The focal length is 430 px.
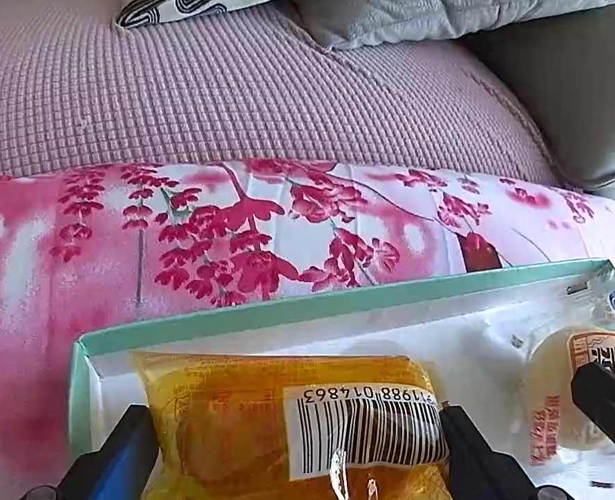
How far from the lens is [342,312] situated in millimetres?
160

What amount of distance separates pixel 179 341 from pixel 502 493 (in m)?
0.107

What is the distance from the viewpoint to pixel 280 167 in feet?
0.773

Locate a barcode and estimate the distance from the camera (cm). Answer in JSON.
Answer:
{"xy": [294, 447], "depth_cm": 8.8}

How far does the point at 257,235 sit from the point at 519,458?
0.514 ft

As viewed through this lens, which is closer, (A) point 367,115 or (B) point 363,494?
(B) point 363,494

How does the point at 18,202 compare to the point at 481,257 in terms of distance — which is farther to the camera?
the point at 481,257

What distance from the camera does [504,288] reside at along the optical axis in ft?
0.628

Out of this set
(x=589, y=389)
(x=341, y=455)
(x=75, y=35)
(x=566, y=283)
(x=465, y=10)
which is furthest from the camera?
(x=465, y=10)

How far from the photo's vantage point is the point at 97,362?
0.122 metres

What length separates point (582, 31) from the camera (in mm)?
344

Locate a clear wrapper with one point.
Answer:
[563,377]

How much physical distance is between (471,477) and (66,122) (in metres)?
0.274

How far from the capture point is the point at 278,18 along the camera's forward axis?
33.0 centimetres

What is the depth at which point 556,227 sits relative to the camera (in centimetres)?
26.6

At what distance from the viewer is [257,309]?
144 mm

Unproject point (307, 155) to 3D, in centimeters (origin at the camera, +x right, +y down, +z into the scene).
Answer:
(0.0, -5.8, 25.6)

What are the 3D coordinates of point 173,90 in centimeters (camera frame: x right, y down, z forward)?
(-8.7, -10.7, 25.8)

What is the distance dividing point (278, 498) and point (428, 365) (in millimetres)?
106
